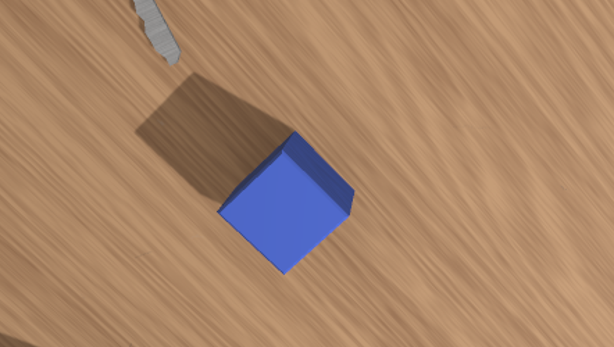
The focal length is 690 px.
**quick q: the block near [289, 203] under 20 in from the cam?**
yes

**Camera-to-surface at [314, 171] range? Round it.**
~9 in

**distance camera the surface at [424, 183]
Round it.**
~10 in

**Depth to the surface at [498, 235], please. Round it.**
~10 in

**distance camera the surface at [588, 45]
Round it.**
~9 in

